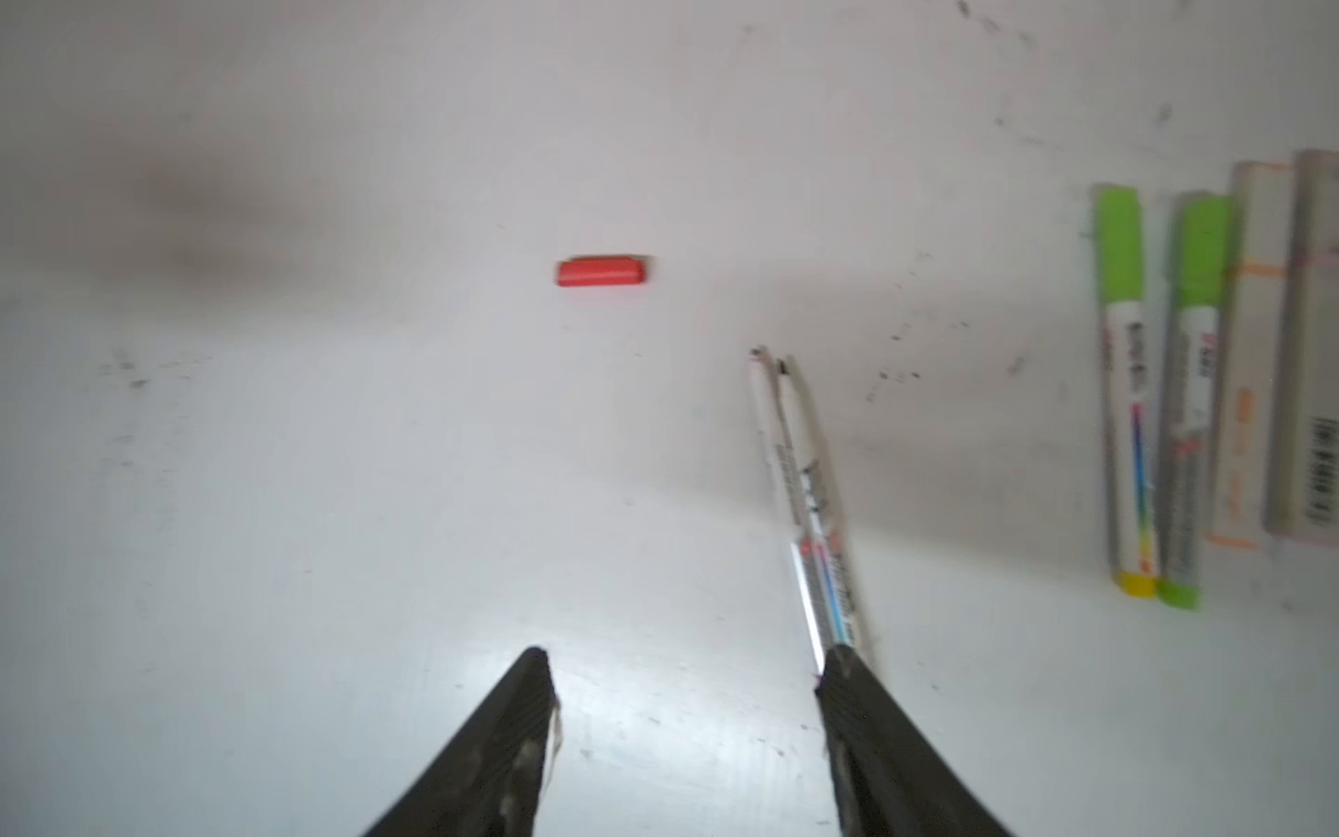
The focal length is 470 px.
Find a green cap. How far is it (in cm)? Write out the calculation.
Position in the image: (1118, 199)
Edge pixels: (1116, 186), (1122, 301)
Size in pixels = √((1122 − 1116)² + (301 − 186)²) = 115 px
Physical size ≈ 4.2 cm
Depth = focal length × physical size ÷ size in pixels = 470 × 4.2 ÷ 115 = 17.2 cm
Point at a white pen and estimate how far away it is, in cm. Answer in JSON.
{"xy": [825, 542], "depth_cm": 19.2}
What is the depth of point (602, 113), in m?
0.24
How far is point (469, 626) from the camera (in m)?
0.22
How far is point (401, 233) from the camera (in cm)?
25.9
